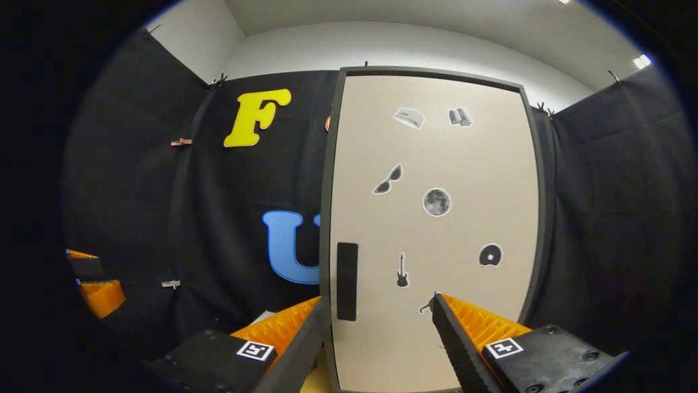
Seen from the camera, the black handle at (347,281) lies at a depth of 301 mm.
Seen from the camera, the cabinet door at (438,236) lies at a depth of 299 mm.
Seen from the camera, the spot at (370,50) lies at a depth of 1041 mm.
